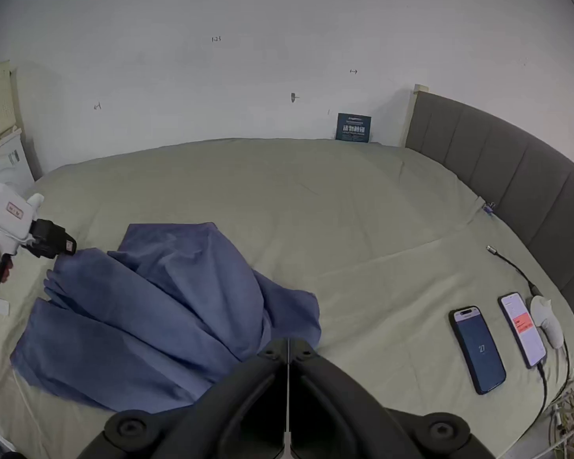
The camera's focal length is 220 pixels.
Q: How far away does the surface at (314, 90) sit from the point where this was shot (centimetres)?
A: approximately 88.4 cm
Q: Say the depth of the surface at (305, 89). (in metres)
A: approximately 0.879 m
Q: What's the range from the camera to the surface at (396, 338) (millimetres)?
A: approximately 260 mm
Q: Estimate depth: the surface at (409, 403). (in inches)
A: approximately 7.4 in
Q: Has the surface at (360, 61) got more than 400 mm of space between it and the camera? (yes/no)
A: yes
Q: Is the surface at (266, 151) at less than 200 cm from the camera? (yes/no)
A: yes
